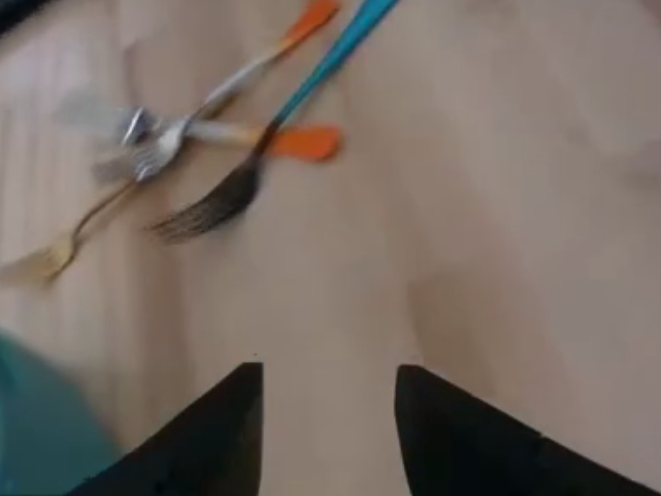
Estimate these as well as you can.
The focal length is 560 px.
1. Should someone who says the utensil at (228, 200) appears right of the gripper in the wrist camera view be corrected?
yes
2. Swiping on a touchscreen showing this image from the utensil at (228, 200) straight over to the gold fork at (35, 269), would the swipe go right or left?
left
